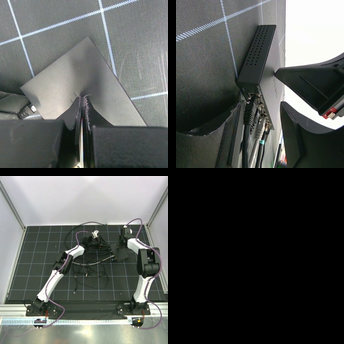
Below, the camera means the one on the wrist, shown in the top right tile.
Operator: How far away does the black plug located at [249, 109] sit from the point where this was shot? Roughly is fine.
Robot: About 15 centimeters.
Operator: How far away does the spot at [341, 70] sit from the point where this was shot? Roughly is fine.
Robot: About 17 centimeters.
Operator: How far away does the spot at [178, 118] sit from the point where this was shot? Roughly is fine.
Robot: About 8 centimeters.
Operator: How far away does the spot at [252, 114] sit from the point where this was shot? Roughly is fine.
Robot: About 15 centimeters.
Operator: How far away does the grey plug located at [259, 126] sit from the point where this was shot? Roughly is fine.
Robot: About 20 centimeters.
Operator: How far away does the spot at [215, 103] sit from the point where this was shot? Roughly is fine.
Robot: About 11 centimeters.
